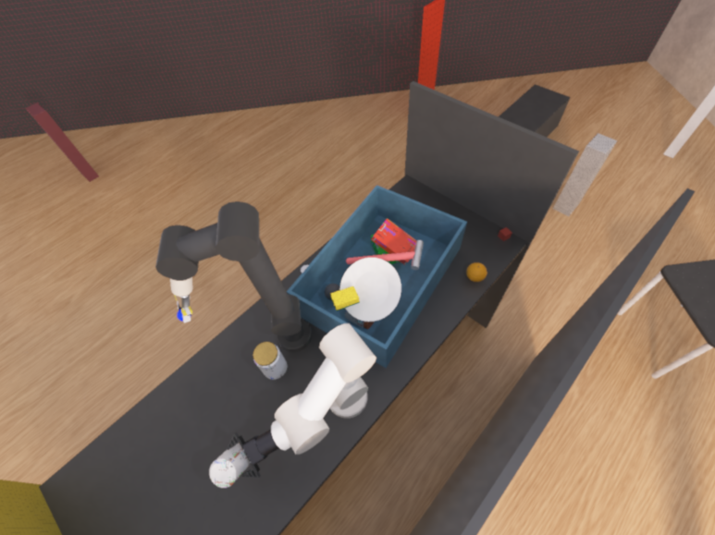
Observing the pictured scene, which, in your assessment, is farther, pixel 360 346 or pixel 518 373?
pixel 518 373

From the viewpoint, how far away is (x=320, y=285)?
1.51 metres

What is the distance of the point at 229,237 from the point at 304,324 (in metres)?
0.63

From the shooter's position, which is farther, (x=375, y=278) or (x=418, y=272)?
(x=418, y=272)

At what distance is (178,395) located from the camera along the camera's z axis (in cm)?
131.0

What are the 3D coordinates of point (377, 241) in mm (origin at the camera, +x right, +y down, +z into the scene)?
(80, -101, 1486)

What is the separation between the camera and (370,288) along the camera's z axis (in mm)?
1361

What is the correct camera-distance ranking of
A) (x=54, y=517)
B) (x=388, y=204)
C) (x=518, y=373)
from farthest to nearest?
(x=518, y=373)
(x=388, y=204)
(x=54, y=517)

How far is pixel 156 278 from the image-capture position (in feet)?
8.55

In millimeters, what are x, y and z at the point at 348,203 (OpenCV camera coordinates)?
(-69, -484, 2896)

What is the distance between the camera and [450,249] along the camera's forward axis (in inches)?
55.57

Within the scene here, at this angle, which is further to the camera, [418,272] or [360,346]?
[418,272]

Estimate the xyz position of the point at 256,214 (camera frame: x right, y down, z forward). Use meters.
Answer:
(-0.242, -0.127, 0.917)

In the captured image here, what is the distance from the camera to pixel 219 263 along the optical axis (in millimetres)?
2647

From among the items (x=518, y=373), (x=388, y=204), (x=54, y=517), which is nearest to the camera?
(x=54, y=517)

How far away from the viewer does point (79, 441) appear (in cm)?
203.4

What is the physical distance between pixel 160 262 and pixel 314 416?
539mm

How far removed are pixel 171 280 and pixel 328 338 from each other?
45.6 cm

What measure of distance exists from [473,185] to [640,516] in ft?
5.45

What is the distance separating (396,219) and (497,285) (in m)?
0.66

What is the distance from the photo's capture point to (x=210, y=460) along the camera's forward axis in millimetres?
1190

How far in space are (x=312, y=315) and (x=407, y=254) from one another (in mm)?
402

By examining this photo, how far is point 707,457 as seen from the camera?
1.84m
